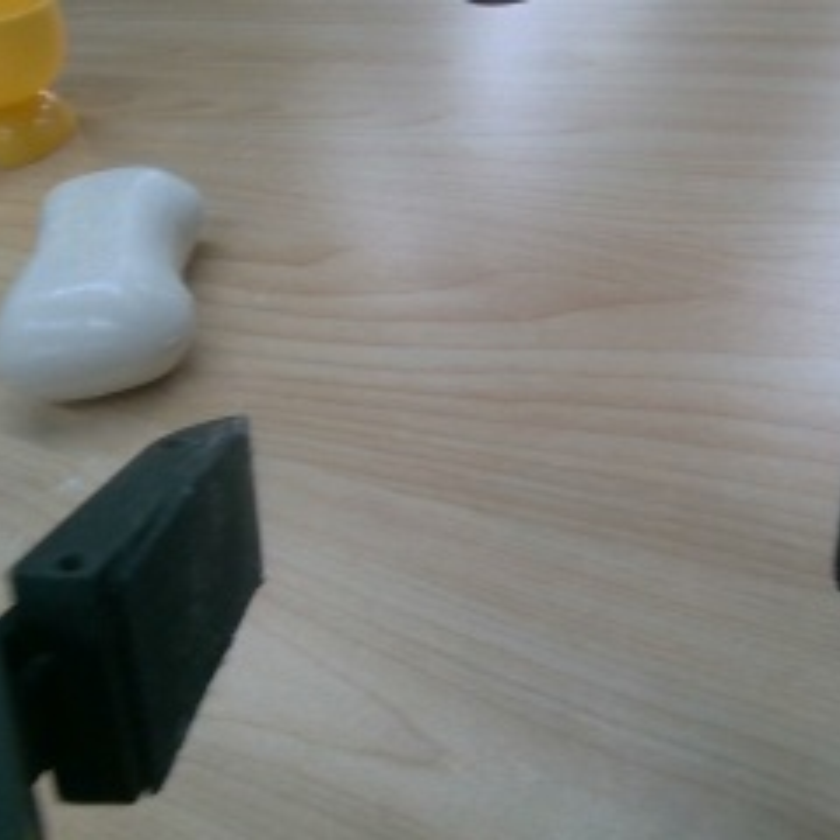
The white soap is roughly 4.7cm across.
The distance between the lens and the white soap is 18.3cm.
